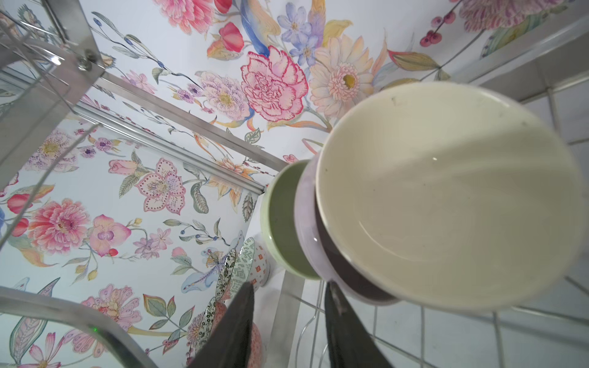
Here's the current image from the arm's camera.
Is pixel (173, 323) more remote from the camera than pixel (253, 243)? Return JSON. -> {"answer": true}
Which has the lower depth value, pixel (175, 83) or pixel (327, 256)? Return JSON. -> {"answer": "pixel (327, 256)"}
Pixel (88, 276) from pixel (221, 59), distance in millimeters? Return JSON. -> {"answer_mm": 634}
